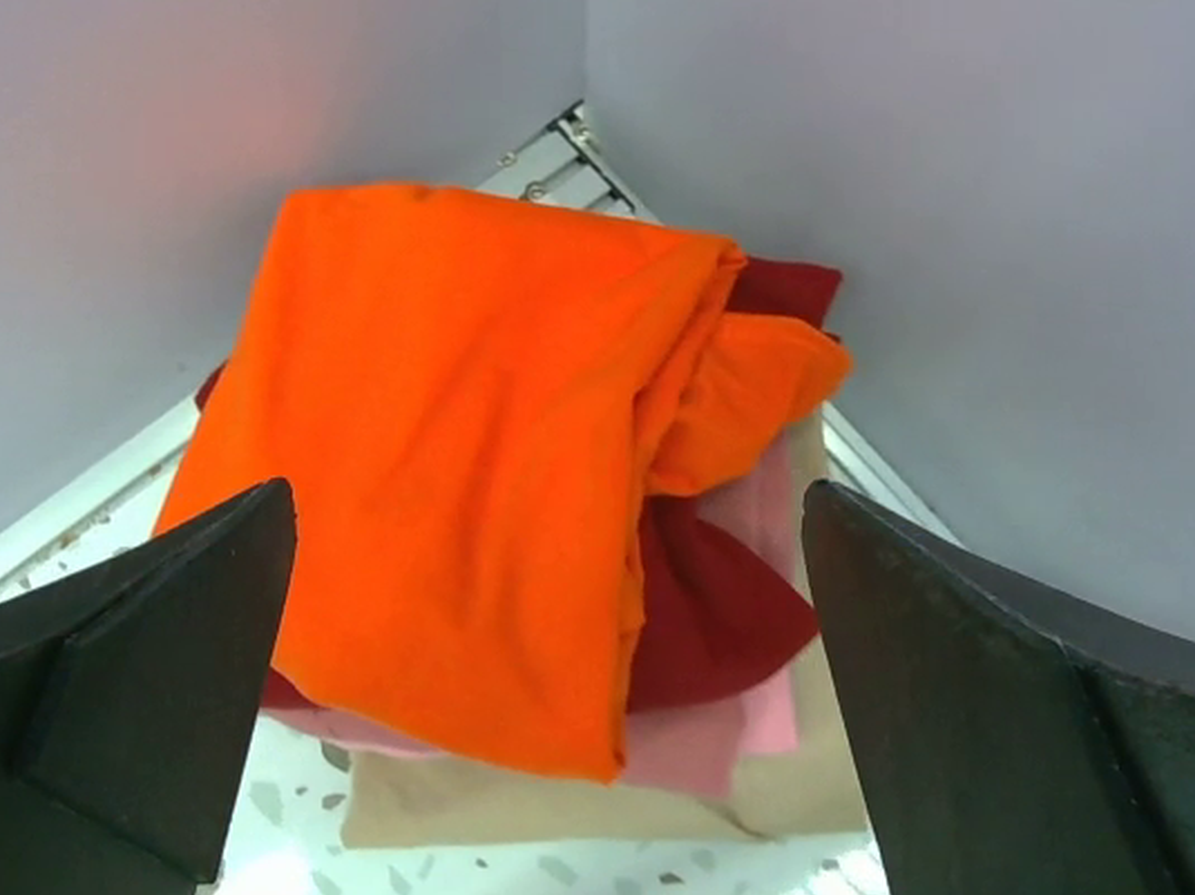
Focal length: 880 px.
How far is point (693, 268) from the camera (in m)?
0.347
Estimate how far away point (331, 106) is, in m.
0.378
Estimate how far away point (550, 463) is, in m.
0.319
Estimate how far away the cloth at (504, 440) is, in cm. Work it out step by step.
Actual span ≈ 21.7 cm
Edge pixels: (391, 724), (594, 216)
Apparent span = √((594 − 391)² + (724 − 216)²) = 547 px
Distance = focal length × actual span ÷ apparent span = 880 × 21.7 ÷ 547 = 34.9 cm
